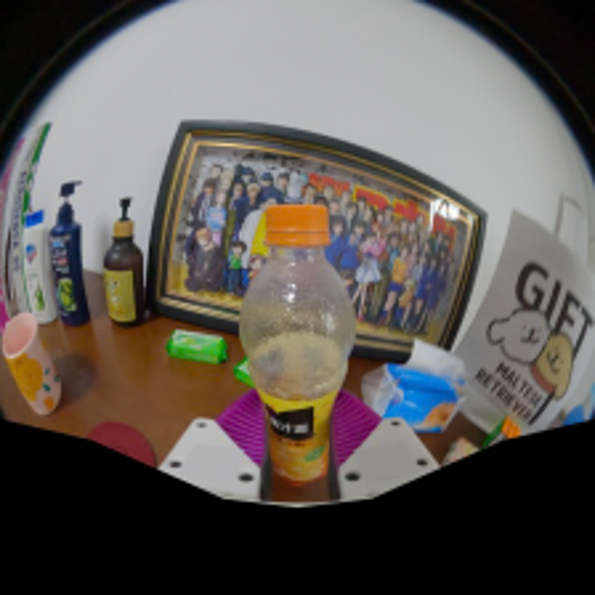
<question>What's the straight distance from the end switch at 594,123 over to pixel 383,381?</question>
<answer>I can't find the end switch in this picture.</answer>
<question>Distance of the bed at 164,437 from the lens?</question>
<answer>I'd need a view that shows the bed, and this one doesn't.</answer>
<question>How far is pixel 216,314 from the bottle at 296,346?</question>
<answer>Pixel 216,314 and the bottle at 296,346 are 12.5 inches apart.</answer>
<question>Locate the worktop with one point.</question>
<answer>147,394</answer>
